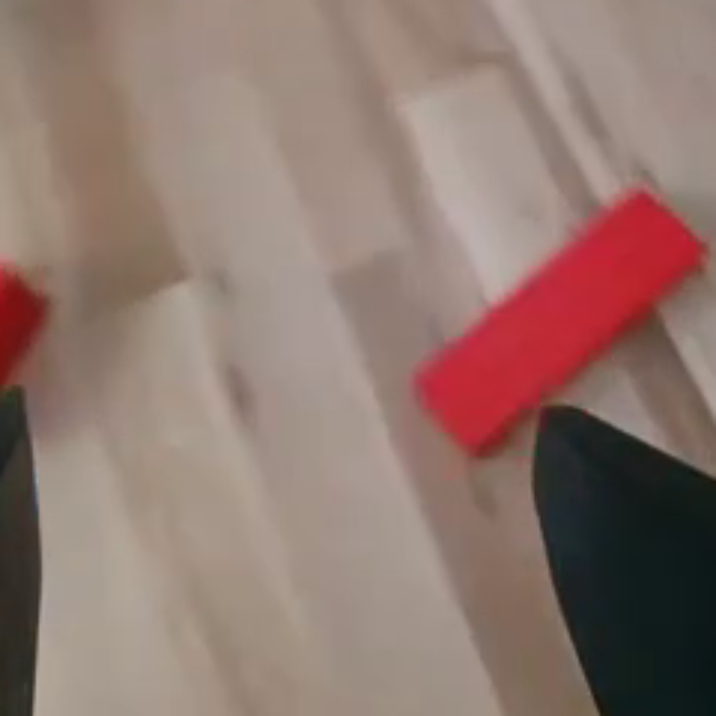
is the red block at <547, 332> over 60 mm wide
Return a boolean.

false

Sanity check: how long is the red block at <547, 332> really, in mm? Digits only.

90

What's the range from the camera to the red block at <547, 332>, in mm? Digits only.

277

